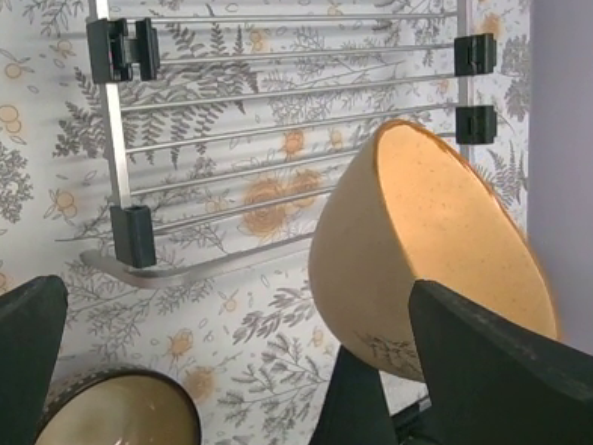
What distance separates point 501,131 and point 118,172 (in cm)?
46.4

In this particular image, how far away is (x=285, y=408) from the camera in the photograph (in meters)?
0.491

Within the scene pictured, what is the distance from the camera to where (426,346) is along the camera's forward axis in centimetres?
14.0

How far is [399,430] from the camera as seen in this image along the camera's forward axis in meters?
0.589

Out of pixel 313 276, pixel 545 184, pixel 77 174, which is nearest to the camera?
pixel 313 276

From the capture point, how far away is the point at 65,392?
0.310 metres

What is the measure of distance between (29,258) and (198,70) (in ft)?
0.539

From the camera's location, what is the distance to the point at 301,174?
1.530 ft

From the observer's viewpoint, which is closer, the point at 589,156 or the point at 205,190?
the point at 205,190

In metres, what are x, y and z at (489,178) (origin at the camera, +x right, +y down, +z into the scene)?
(0.200, -0.046, 0.636)

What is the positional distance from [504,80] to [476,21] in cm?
7.7

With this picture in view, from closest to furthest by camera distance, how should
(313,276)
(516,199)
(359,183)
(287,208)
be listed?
(359,183) → (313,276) → (287,208) → (516,199)

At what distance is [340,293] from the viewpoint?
21.7cm

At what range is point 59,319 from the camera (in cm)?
14.2

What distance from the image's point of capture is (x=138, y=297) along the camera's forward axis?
1.272ft

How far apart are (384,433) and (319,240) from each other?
0.099 meters

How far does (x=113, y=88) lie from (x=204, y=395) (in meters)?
0.246

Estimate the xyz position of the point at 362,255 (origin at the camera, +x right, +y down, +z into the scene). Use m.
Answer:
(0.022, 0.011, 0.205)

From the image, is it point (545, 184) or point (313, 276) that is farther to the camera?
point (545, 184)

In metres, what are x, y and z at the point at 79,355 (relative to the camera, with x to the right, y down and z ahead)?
(-0.138, 0.085, 0.365)

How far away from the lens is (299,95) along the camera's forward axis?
0.454m
